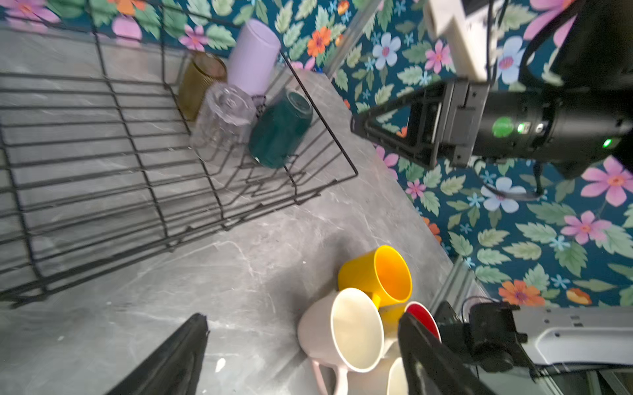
Which of the mug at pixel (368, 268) or the lilac tumbler would a wiper moving upward from the image's bottom border reach sooner? the mug
If I put my fingers on the right side of the mug, from the camera's view, are they between the mug and the lilac tumbler? no
Shifting the gripper to the camera's left: is that moving closer to the mug? no
If pixels are streamed from the bottom row upward, does the lilac tumbler arrive before the mug? no
